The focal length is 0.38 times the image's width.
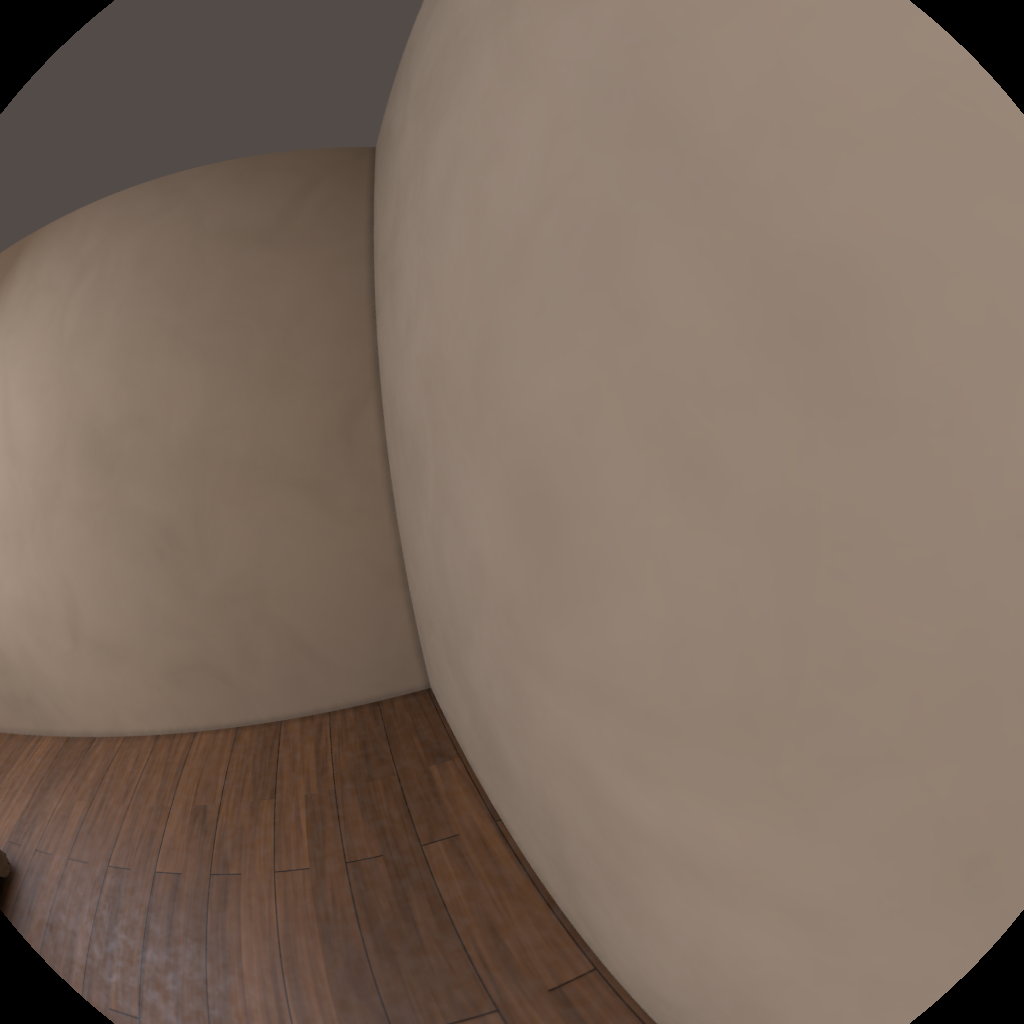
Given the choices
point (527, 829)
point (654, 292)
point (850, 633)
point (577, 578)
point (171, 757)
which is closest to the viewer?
point (850, 633)

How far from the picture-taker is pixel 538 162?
261 mm

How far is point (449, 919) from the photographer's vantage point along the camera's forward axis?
58.3 cm

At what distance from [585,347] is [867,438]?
210mm

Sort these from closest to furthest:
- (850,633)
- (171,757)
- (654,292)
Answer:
(850,633)
(654,292)
(171,757)

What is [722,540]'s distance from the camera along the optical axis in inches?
7.72

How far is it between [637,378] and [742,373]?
8.0 cm

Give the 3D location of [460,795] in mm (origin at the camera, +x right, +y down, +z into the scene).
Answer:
(-169, 929, 1039)

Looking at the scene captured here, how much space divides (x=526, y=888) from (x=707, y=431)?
1.14 m

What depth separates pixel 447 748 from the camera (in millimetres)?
1273

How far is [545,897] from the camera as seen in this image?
0.65 meters

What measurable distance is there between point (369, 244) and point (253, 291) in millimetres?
517

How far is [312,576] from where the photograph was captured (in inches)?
55.27

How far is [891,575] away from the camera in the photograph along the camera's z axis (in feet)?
0.35

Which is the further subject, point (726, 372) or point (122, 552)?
point (122, 552)

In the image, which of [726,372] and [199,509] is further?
[199,509]

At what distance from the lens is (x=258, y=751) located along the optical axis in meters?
1.17

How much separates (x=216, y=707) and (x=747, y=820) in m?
1.96

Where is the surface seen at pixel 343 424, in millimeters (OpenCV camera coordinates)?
(-648, -337, 1383)

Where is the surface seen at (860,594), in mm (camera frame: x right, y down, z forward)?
(154, 36, 121)

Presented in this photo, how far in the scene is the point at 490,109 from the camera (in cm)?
30.3

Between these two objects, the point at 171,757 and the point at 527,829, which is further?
the point at 171,757

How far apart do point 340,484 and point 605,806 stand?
1382mm
